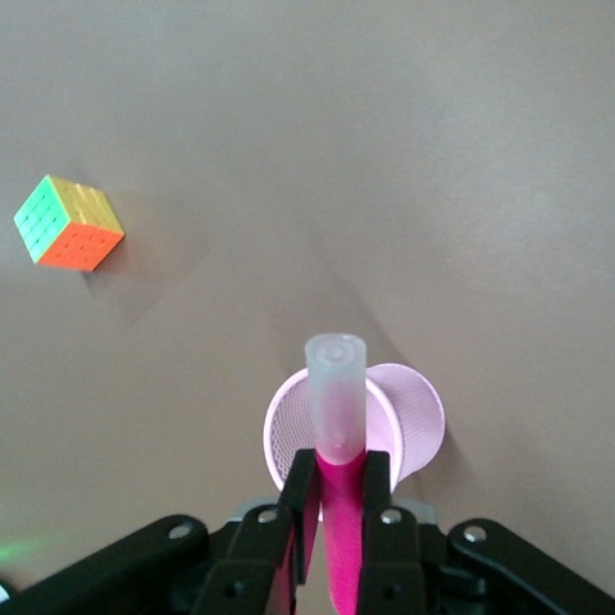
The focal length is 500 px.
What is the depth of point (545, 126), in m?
0.333
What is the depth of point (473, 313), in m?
0.347
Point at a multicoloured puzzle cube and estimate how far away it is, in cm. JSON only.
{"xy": [68, 227], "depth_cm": 44.1}
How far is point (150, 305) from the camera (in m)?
0.471
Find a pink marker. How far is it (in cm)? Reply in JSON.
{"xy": [336, 355], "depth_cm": 13.0}
